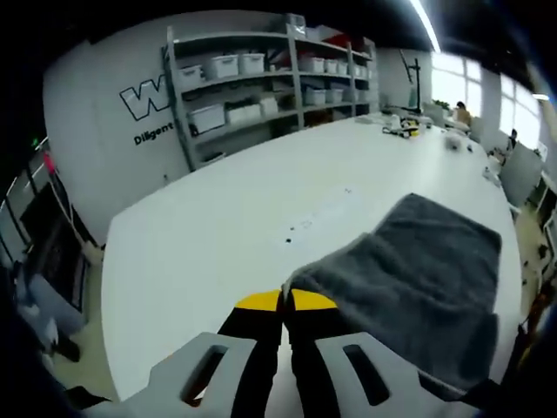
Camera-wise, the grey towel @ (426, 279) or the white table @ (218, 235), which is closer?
The grey towel

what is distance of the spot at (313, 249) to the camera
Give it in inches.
13.3 inches

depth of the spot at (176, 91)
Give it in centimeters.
125.9 centimeters

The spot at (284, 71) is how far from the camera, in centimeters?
181.8 centimeters

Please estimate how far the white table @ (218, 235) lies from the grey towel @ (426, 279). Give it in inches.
17.0 inches

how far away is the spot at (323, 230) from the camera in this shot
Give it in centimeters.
37.4 centimeters

